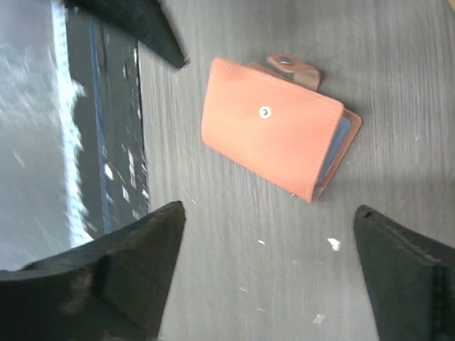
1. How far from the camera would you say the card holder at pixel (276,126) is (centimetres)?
Roughly 21.4 centimetres from the viewpoint.
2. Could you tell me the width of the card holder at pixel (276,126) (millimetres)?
Probably around 116 millimetres.
